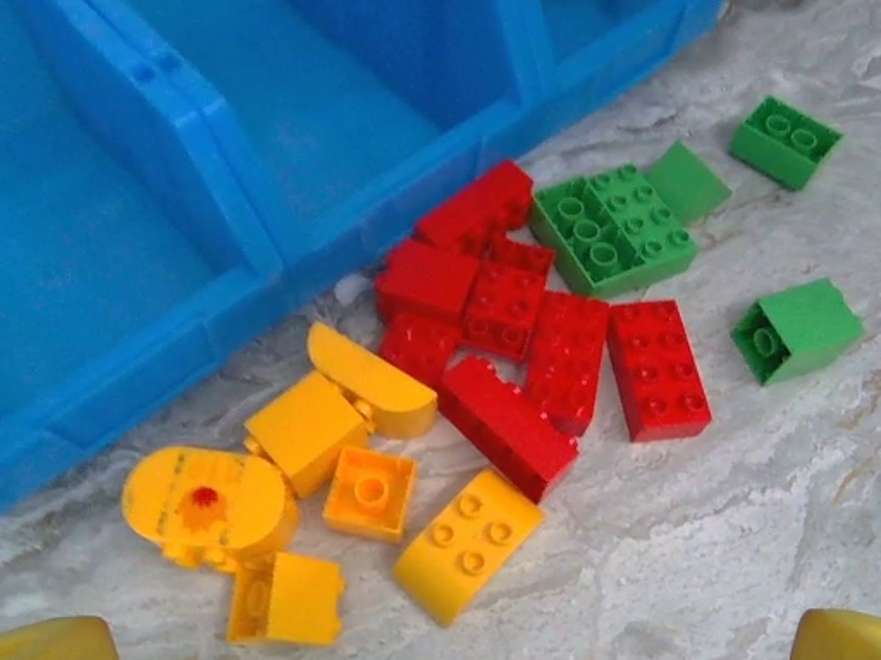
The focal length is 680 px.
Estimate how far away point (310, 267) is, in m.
0.29
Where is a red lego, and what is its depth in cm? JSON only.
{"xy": [656, 370], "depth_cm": 30.1}
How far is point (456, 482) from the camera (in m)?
0.30
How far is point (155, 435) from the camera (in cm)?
30.7
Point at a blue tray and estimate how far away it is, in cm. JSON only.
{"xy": [100, 165], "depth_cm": 37.1}
